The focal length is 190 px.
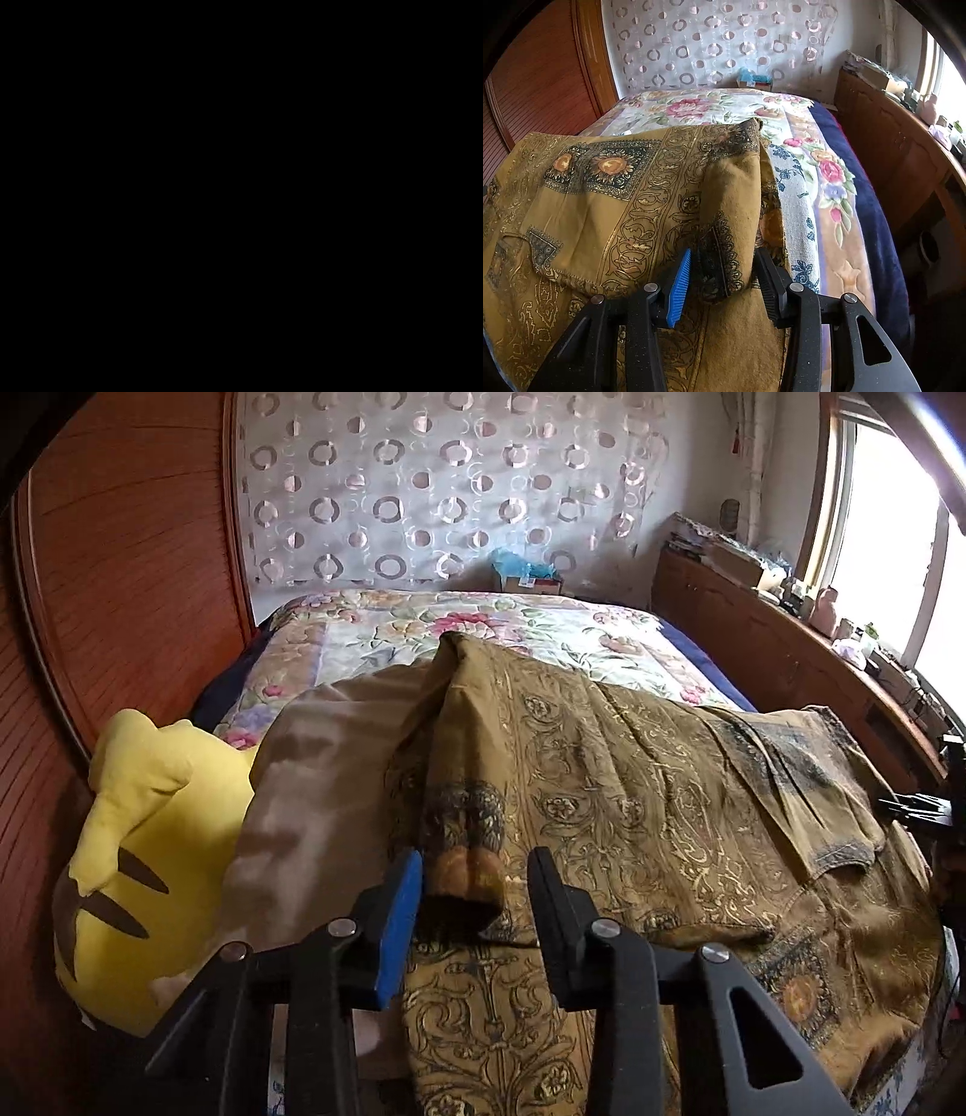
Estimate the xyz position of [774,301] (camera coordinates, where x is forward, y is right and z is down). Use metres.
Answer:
(0.069, 0.021, 0.040)

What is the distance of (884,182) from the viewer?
92.0 centimetres

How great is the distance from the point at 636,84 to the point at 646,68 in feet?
0.80

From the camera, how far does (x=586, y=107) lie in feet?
2.72

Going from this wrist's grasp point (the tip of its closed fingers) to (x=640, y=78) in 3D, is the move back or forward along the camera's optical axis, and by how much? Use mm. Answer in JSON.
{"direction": "forward", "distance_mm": 1408}

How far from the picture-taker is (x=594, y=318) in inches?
1.98

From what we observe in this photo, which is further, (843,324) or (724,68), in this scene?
(724,68)

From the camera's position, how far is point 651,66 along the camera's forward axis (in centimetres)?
144.4

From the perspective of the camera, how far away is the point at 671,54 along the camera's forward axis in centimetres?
134.9

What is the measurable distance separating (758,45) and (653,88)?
117.8cm

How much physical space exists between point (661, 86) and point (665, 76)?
4.69 inches

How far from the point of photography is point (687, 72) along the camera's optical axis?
4.972 ft

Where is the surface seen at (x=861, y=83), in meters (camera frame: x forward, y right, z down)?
(0.955, 1.101, -0.983)

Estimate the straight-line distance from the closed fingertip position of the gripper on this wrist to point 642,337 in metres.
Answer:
0.09

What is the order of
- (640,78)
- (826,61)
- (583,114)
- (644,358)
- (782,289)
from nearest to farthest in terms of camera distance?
1. (644,358)
2. (782,289)
3. (583,114)
4. (826,61)
5. (640,78)

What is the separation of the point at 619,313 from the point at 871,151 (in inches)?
60.79

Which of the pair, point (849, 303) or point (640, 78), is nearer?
point (849, 303)

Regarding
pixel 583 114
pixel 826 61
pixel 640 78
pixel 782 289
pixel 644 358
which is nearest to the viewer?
pixel 644 358

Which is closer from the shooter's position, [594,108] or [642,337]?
[642,337]

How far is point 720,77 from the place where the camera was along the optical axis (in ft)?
5.10

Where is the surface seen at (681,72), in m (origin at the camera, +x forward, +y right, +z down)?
(1.515, -0.431, -1.345)

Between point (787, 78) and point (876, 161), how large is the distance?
1.18 metres

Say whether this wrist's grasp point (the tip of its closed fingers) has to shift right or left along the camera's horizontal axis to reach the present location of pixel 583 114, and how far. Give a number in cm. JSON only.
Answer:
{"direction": "left", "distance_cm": 87.1}

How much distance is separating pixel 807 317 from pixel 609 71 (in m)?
2.33

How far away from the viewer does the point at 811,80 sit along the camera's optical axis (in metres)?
1.46

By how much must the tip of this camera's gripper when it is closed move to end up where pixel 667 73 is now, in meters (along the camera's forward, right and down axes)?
(1.384, -0.574, -1.396)

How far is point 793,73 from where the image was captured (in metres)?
1.44
